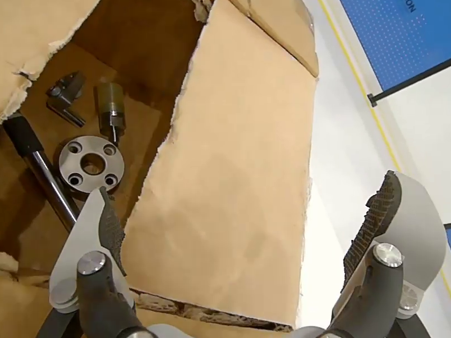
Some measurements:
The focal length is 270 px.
Given the bracket and the dark rod, return the one closer to the camera.
the dark rod
Edge to edge, how wide is the small cylinder?
approx. 26 mm
Give me the range from the camera to the round metal flange.
approx. 258 mm
Check the length of the small cylinder.
approx. 67 mm
